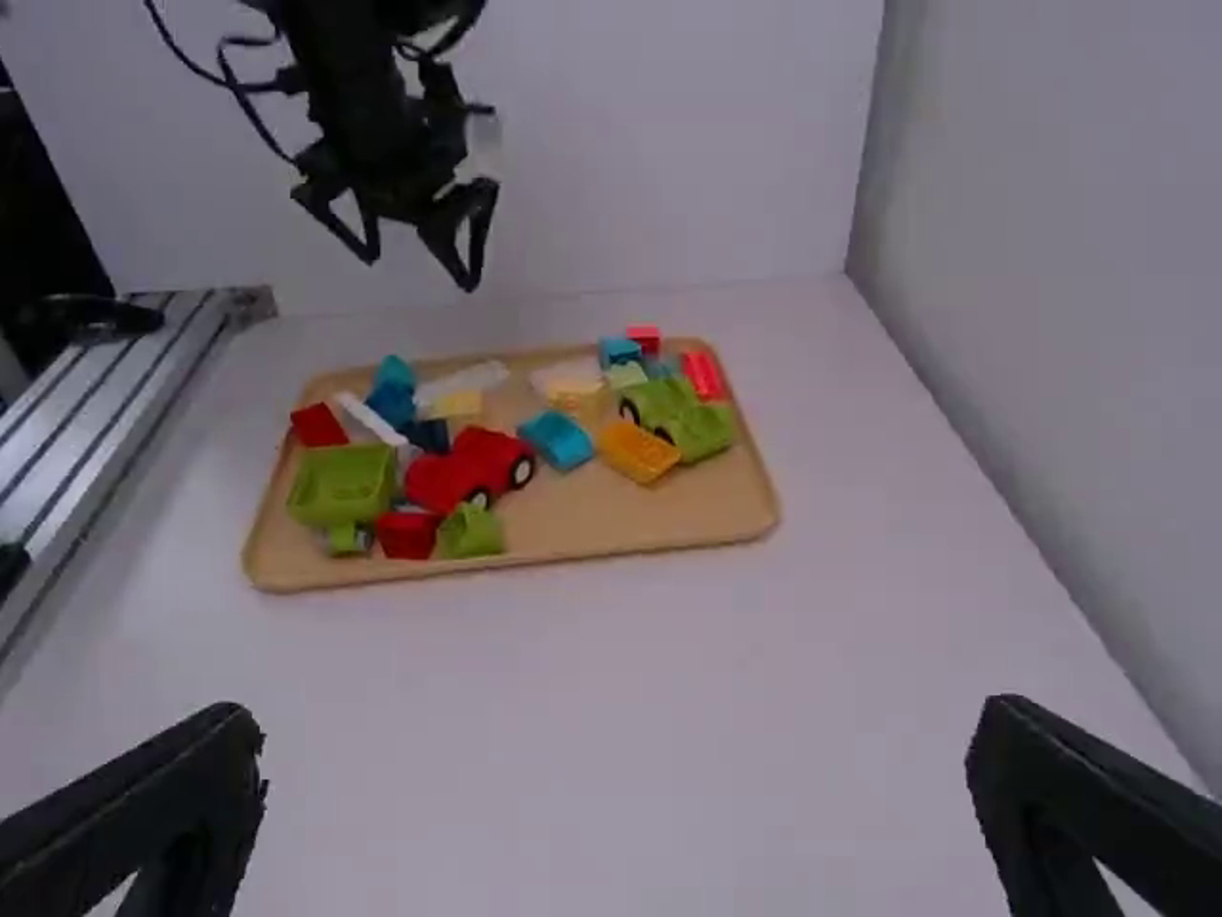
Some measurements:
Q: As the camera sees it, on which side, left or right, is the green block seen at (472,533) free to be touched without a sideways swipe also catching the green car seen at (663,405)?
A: left
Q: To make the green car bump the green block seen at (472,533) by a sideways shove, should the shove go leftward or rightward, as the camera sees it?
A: leftward
